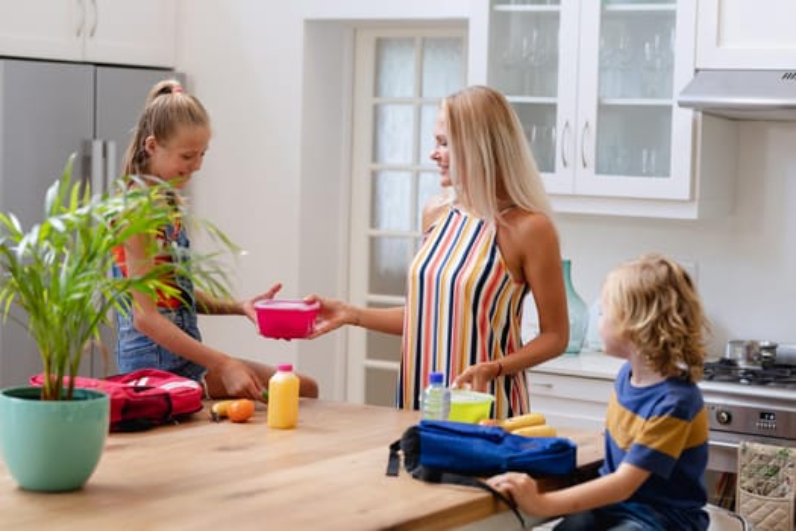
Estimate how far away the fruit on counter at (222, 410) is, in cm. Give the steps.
Opposite edges: (212, 419), (234, 401)
Physical span: about 6.3 cm
Span in pixels = sqrt((234 - 212)^2 + (419 - 401)^2) = 28 px
Focal length: about 1840 px
Distance = focal length * physical span / span in pixels = 1840 * 6.3 / 28 = 414.0 cm
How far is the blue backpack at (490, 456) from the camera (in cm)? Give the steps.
Opposite edges: (389, 445), (571, 475)
Physical span: about 34.4 cm
Span in pixels = sqrt((571 - 389)^2 + (475 - 445)^2) = 184 px
Distance = focal length * physical span / span in pixels = 1840 * 34.4 / 184 = 344.0 cm
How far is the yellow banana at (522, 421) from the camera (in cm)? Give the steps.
Opposite edges: (498, 426), (544, 416)
Physical span: about 9.7 cm
Span in pixels = sqrt((544 - 498)^2 + (426 - 416)^2) = 47 px
Distance = focal length * physical span / span in pixels = 1840 * 9.7 / 47 = 379.7 cm
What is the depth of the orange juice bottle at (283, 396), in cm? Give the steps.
Opposite edges: (284, 363), (282, 429)
Physical span: about 14.0 cm
Span in pixels = sqrt((284 - 282)^2 + (429 - 363)^2) = 66 px
Distance = focal length * physical span / span in pixels = 1840 * 14.0 / 66 = 390.3 cm
